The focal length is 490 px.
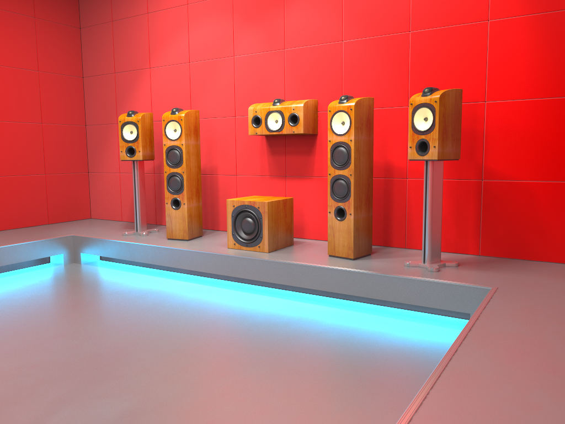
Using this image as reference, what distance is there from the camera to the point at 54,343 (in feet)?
8.08

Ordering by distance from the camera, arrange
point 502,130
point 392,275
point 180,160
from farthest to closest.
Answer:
point 180,160, point 502,130, point 392,275

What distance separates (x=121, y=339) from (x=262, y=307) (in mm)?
862

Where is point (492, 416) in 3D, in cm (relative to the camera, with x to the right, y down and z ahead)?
(55, 53, 128)

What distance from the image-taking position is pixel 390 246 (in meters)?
3.57

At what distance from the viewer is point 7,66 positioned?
14.7ft

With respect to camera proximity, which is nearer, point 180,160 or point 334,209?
point 334,209

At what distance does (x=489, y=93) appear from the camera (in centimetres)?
311

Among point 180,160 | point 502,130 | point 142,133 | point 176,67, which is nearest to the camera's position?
point 502,130

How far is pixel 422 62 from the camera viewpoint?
331 centimetres

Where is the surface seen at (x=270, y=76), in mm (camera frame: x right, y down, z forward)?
(-100, -1094, 3952)

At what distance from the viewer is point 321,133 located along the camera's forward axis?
3764mm

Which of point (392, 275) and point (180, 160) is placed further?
point (180, 160)

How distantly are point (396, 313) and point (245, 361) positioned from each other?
41.6 inches

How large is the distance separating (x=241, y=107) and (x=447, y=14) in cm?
175

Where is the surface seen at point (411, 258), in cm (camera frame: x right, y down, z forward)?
(84, 30, 320)

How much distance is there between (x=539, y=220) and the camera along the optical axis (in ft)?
9.96

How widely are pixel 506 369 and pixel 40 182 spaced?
4577 mm

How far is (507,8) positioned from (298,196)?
192 centimetres

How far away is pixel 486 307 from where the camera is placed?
2166 mm

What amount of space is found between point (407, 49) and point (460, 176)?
937mm

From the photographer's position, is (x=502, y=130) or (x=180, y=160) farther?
(x=180, y=160)

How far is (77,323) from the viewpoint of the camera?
9.03 ft
